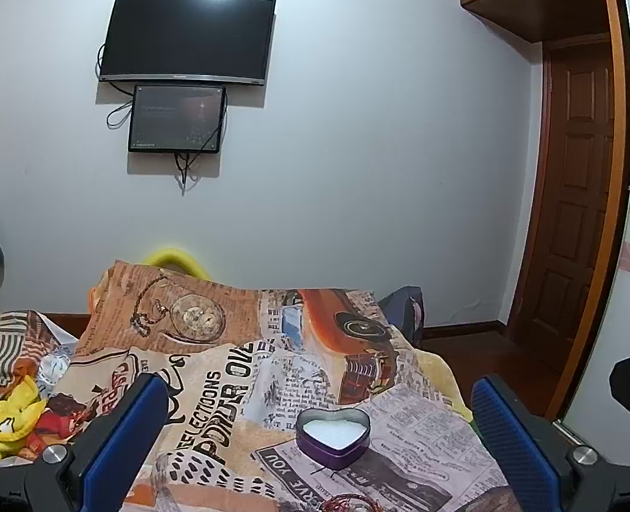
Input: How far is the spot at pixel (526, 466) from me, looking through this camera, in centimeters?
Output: 7 cm
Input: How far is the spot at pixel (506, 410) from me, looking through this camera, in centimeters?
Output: 8 cm
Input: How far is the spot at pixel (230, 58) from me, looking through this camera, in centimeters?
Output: 134 cm
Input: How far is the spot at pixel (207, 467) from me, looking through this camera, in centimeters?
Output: 33 cm
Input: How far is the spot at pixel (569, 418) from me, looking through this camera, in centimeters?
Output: 108 cm
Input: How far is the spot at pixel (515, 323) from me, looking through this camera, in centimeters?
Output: 211 cm
